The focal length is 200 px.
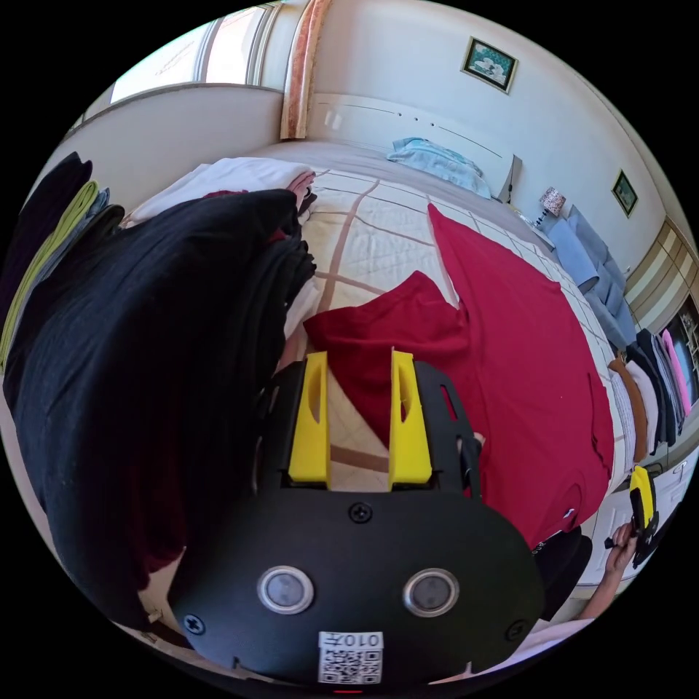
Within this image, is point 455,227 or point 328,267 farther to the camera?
point 455,227

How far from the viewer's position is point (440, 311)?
22.4 centimetres

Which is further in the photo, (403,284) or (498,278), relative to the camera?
(498,278)

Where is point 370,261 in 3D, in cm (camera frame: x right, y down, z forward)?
(2.5, -13.5, 27.3)

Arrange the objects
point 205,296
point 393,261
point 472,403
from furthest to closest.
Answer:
point 393,261 → point 472,403 → point 205,296

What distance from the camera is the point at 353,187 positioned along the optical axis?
0.455 m

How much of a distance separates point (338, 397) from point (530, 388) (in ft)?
0.817

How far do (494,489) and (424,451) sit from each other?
161 mm

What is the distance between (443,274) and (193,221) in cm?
33.0

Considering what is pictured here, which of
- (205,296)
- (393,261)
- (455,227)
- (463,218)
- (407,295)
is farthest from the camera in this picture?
(463,218)

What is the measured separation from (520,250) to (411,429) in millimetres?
830

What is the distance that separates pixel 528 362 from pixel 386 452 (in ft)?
0.811

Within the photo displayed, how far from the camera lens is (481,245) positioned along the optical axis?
40.8 centimetres

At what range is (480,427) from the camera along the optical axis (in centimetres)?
16.8

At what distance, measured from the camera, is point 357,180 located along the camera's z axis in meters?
0.507

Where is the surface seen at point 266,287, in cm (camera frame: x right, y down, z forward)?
(-4.8, -3.8, 10.3)

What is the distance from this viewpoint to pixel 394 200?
0.446 meters

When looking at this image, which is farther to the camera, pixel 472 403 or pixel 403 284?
pixel 403 284

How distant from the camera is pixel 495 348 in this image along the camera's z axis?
8.95 inches

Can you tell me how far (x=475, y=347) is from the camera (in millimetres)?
213

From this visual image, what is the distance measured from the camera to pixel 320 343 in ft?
0.608

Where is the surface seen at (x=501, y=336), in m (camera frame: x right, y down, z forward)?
(0.209, -0.029, 0.244)

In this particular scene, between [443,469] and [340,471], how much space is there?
0.336 feet
